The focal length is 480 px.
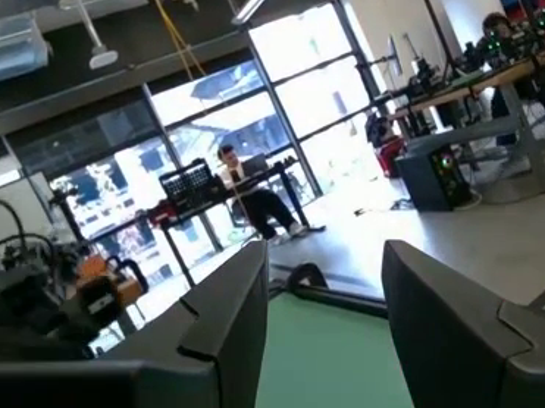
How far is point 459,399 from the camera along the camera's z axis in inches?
2.79

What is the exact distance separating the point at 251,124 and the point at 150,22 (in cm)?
144.0

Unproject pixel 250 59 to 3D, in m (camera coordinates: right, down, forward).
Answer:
(-0.234, -1.552, 5.115)

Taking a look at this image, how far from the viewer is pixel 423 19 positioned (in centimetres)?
481.4

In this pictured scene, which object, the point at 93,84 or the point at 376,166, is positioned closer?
the point at 93,84

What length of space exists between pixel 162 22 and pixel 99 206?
6.406 feet

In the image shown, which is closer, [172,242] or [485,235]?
[485,235]

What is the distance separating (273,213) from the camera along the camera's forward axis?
4.810m

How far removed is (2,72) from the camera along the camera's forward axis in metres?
4.250

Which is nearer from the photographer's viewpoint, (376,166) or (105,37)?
(105,37)

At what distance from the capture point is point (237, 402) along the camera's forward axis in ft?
0.250

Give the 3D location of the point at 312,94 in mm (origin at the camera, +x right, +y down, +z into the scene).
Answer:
(438, -1208, 5257)

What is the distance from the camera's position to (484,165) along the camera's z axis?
12.132 feet

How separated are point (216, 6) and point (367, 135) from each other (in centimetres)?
215.0

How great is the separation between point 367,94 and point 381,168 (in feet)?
2.763

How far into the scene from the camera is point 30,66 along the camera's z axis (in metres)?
4.302

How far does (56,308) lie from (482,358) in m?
0.584

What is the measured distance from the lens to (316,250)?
4.111m

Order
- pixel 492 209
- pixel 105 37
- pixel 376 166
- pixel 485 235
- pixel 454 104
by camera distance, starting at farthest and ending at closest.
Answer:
pixel 376 166
pixel 105 37
pixel 454 104
pixel 492 209
pixel 485 235

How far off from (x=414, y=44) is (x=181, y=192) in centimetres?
282.7

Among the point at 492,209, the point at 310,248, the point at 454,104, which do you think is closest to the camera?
the point at 492,209

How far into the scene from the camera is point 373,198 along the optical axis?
4655mm

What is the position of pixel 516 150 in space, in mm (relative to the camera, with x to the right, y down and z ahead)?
(1788, -393, 3438)
